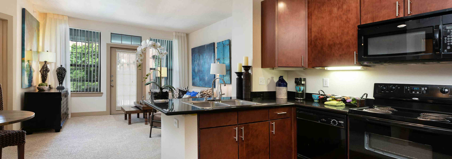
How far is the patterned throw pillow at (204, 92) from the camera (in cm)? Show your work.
Edge pixels: (196, 94), (211, 93)
Real span ~ 31.8 cm
Span in the image = sqrt((211 - 196)**2 + (94 - 93)**2) = 15 px
Focal length ~ 210 px
Distance = focal length * real span / span in the image = 210 * 31.8 / 15 = 445.2 cm
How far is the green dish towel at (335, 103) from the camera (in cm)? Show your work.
Edge pixels: (324, 103), (345, 104)
Real span ~ 21.4 cm
Span in the image = sqrt((345 - 324)**2 + (104 - 103)**2) = 21 px
Distance = focal length * real span / span in the image = 210 * 21.4 / 21 = 214.0 cm
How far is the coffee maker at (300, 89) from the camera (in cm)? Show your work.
Edge pixels: (300, 77), (299, 99)
Real span ~ 27.7 cm
Span in the image = sqrt((300 - 299)**2 + (99 - 77)**2) = 22 px
Distance = focal length * real span / span in the image = 210 * 27.7 / 22 = 264.4 cm
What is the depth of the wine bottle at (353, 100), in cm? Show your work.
Edge pixels: (346, 99), (360, 99)
Real span ~ 14.2 cm
Span in the image = 360 - 346 = 14 px
Distance = focal length * real span / span in the image = 210 * 14.2 / 14 = 213.0 cm
